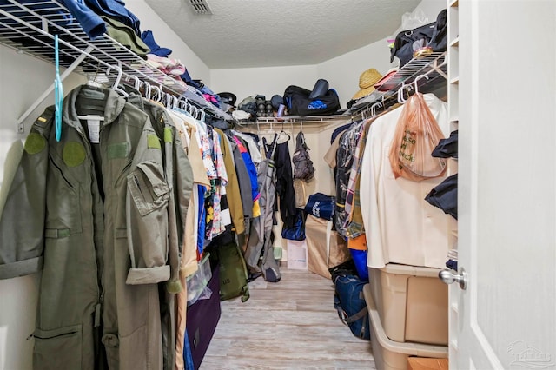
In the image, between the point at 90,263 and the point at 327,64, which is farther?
the point at 327,64

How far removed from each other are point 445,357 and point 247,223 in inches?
58.0

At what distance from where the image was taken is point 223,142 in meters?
1.71

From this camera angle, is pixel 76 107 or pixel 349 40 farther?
pixel 349 40

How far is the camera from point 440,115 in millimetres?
1177

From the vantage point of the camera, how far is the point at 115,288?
2.95 ft

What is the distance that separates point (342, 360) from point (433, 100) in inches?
65.0

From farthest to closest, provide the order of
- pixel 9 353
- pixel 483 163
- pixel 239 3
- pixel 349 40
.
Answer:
pixel 349 40 → pixel 239 3 → pixel 9 353 → pixel 483 163

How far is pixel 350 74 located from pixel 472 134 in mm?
2318

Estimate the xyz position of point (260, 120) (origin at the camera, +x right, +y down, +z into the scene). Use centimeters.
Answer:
(-22, -79, 282)

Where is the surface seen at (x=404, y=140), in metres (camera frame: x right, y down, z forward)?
(0.64, -0.23, 1.17)

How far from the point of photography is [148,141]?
35.4 inches

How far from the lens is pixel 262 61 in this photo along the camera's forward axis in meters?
2.77

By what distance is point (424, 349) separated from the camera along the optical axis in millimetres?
1188

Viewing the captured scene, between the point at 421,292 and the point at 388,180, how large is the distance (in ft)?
2.02

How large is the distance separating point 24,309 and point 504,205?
1.51 m

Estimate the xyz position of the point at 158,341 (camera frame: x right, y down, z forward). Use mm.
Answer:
(-476, 625, 927)

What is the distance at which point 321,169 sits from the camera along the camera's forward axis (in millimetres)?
2945

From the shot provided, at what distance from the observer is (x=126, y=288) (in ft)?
2.79

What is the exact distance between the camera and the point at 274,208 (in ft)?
9.10

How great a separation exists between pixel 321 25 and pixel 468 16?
1.74m

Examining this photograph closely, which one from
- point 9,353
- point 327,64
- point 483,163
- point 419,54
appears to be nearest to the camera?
point 483,163

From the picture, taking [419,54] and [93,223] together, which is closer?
[93,223]
